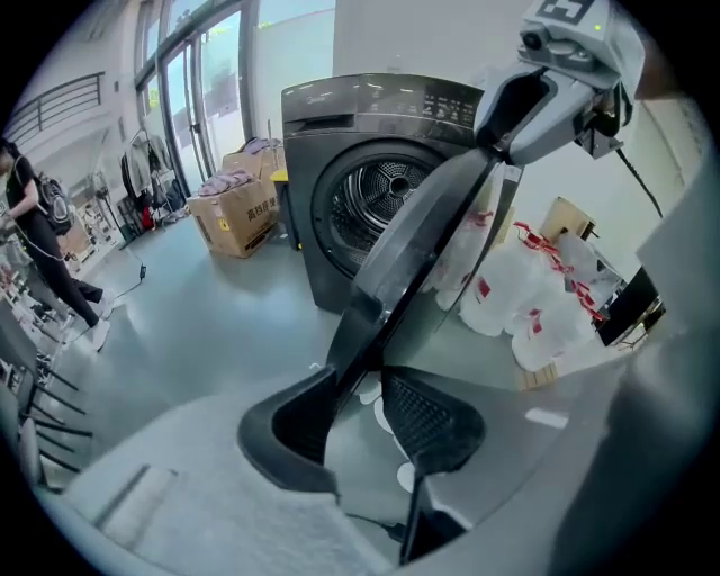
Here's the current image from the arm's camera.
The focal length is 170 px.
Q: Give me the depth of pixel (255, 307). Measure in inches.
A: I'd say 32.2 inches.
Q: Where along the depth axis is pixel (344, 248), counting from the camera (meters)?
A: The camera is 0.601 meters from pixel (344, 248).
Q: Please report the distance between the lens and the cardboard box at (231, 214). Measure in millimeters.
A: Close to 885 millimeters.
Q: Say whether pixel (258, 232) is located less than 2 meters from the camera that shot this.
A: Yes
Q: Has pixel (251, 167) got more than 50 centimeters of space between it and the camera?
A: Yes
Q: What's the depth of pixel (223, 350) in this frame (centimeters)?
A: Approximately 62.9 centimeters.
